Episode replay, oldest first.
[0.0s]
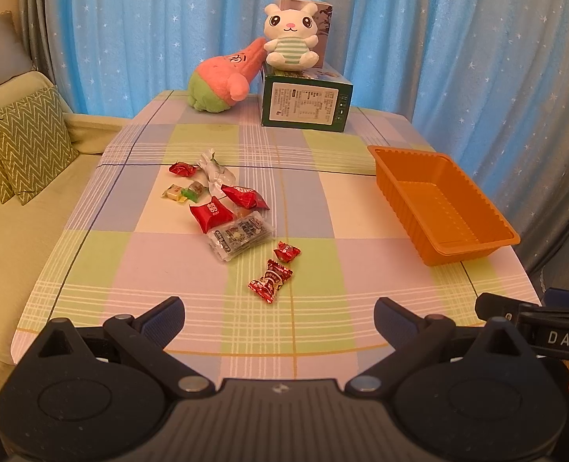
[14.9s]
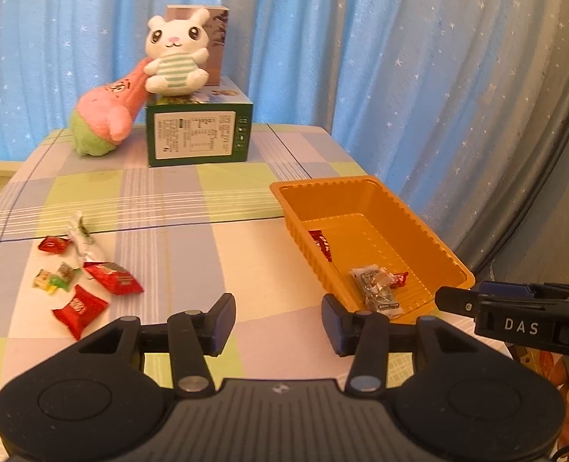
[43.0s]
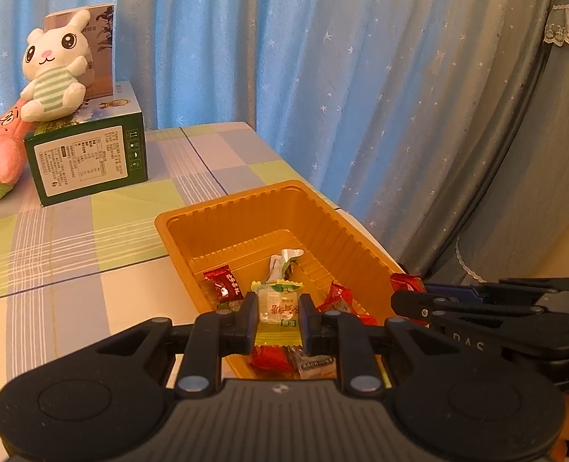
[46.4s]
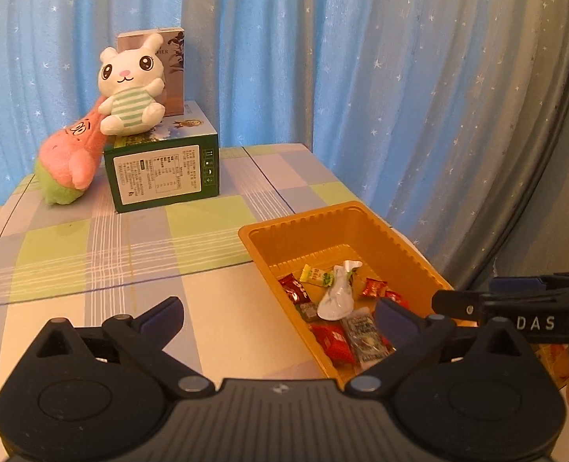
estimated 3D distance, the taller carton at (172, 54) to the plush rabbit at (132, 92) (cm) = 13.4
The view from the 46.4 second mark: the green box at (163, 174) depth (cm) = 47.7
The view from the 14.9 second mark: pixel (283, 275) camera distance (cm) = 39.2
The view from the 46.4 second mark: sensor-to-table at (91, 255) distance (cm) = 39.1
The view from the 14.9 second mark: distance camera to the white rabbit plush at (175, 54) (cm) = 43.8
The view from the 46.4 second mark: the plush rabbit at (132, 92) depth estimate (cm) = 40.3
